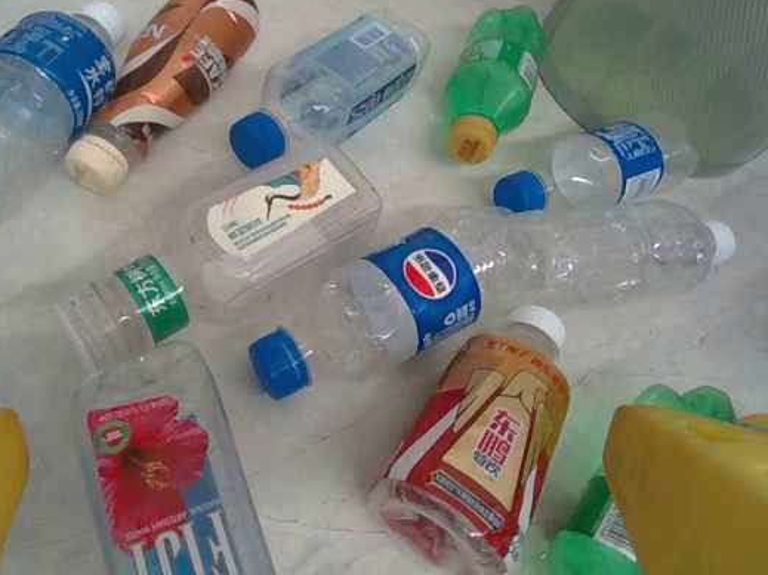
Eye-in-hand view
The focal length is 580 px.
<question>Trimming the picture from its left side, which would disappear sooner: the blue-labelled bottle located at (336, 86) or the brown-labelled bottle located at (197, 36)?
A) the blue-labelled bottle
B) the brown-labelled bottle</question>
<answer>B) the brown-labelled bottle</answer>
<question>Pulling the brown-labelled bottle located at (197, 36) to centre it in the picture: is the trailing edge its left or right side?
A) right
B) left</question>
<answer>B) left</answer>
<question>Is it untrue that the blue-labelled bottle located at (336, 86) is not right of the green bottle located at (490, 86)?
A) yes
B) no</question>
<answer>B) no</answer>
